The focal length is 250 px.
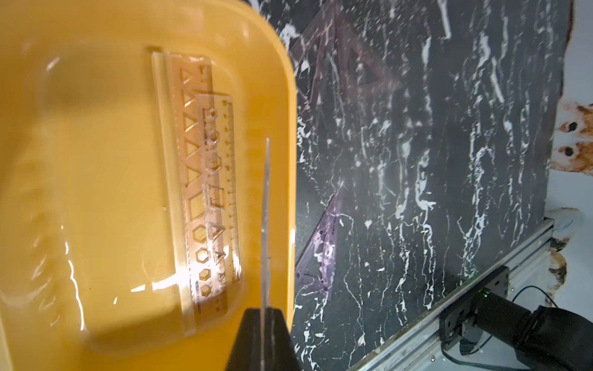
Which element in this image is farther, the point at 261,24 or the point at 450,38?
the point at 450,38

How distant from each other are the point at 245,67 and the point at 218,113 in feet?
0.132

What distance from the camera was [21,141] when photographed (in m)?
0.120

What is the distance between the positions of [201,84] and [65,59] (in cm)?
8.5

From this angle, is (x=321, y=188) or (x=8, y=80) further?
(x=321, y=188)

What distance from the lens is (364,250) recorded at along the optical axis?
32.7 cm

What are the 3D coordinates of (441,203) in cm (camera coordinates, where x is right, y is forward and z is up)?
(20.7, 39.8, -2.3)

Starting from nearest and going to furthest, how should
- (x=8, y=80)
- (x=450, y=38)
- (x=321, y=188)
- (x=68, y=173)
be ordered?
(x=8, y=80)
(x=68, y=173)
(x=321, y=188)
(x=450, y=38)

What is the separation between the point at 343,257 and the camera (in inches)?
12.18

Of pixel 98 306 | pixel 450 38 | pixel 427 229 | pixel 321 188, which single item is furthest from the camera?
pixel 427 229

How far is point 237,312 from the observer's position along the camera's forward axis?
0.233 m

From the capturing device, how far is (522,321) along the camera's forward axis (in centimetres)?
44.6

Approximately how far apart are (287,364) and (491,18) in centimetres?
48.6

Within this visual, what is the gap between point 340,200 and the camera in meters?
0.291

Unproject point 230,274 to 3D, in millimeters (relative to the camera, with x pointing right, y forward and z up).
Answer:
(-62, 229, -77)

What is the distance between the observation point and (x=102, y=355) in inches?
6.89

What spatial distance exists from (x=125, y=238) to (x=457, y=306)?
1.671 feet

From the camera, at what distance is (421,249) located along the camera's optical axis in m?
0.392

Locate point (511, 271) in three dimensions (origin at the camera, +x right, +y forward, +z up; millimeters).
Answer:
(426, 573, -161)

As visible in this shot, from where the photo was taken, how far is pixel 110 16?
0.126 meters

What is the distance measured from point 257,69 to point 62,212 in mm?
162

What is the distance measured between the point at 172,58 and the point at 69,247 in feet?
0.473
